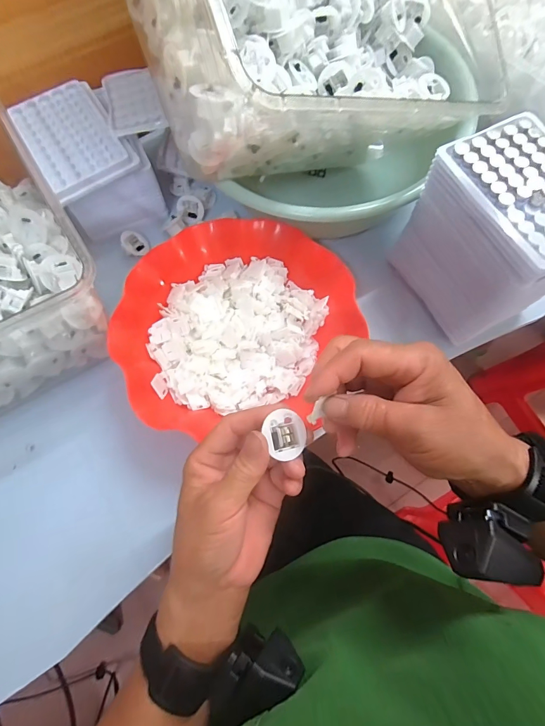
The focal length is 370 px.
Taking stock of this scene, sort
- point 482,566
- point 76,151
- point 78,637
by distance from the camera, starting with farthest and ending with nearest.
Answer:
point 76,151
point 78,637
point 482,566

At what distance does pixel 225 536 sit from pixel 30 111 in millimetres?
460

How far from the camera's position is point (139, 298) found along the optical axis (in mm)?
352

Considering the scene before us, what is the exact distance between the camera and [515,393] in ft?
3.09

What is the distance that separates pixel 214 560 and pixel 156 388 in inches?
6.28

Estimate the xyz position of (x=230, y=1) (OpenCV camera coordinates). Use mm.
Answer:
(-33, -286, 289)

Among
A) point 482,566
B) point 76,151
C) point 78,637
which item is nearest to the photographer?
point 482,566

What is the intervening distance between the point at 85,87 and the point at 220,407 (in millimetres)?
375

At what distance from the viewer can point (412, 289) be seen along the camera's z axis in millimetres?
399

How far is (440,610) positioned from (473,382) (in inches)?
36.65

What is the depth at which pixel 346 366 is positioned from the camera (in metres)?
0.21

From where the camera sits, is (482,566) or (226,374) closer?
(482,566)

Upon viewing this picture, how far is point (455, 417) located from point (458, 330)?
20.1 cm

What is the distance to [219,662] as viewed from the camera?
0.23m

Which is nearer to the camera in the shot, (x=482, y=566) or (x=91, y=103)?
(x=482, y=566)

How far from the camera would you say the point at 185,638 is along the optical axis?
0.23 m

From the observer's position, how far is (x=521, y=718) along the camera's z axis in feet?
0.57

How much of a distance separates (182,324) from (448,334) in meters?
0.27

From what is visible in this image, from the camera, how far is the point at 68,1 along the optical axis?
1.235ft

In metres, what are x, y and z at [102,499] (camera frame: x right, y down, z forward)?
(-0.159, 0.128, 0.342)

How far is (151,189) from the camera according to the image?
41.1 centimetres

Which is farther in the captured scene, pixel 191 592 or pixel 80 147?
pixel 80 147

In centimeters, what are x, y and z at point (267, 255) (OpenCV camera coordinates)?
(-0.5, -11.3, 38.5)
